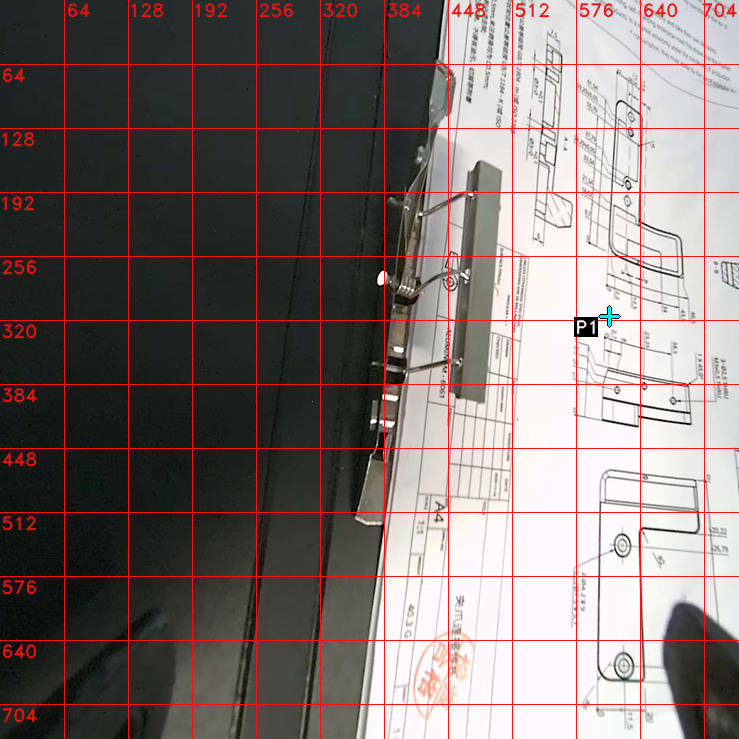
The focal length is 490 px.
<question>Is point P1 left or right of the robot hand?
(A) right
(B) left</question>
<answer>A</answer>
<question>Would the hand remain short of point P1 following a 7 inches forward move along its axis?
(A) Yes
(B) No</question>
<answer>B</answer>
